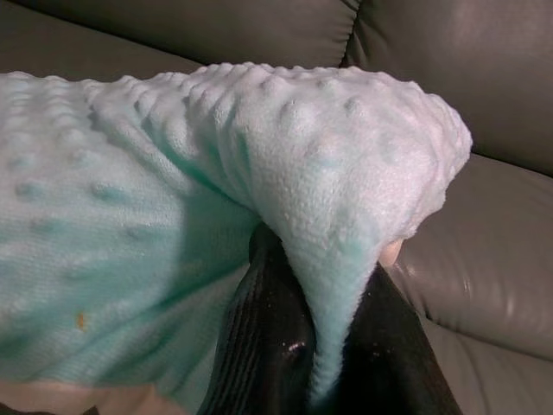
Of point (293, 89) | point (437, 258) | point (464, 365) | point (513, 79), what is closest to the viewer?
point (293, 89)

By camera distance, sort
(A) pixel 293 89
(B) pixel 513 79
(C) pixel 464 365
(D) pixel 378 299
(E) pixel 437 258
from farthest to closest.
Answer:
(B) pixel 513 79
(E) pixel 437 258
(C) pixel 464 365
(A) pixel 293 89
(D) pixel 378 299

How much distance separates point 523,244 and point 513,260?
4.2 cm

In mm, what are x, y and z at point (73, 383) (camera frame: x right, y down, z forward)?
(-55, 48, 95)

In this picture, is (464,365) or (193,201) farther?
(464,365)

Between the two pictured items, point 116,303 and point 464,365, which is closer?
point 116,303

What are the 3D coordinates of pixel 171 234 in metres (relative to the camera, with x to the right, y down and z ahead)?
(-0.030, 0.008, 0.100)

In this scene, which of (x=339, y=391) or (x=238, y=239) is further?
(x=238, y=239)

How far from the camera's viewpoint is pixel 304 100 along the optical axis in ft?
0.286

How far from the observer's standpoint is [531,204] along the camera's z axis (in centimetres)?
53.3

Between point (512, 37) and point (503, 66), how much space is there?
0.040 meters

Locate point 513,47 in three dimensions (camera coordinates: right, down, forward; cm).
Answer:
(35.2, -23.7, 51.2)

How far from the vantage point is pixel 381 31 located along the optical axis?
51.7 centimetres

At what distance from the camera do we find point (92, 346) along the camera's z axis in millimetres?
96

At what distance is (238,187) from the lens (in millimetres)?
92

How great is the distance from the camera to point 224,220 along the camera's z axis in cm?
10.2

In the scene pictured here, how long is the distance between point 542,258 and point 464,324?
0.169 m

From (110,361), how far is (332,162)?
0.082m

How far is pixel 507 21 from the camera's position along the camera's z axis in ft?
1.652

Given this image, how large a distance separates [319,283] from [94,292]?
6.5 cm

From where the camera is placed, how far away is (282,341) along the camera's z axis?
56 mm

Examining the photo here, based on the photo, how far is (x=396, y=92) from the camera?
103mm
